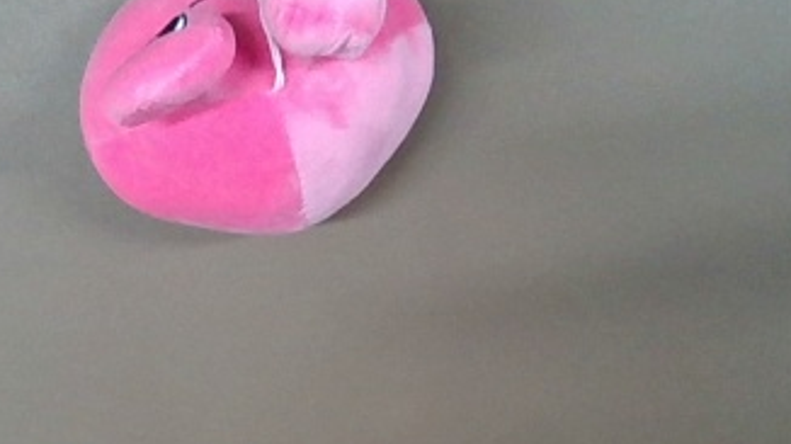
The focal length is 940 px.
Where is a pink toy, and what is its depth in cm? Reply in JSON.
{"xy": [226, 146], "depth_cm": 41.8}
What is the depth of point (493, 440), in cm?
58.0
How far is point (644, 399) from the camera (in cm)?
57.0
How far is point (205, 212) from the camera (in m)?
0.463
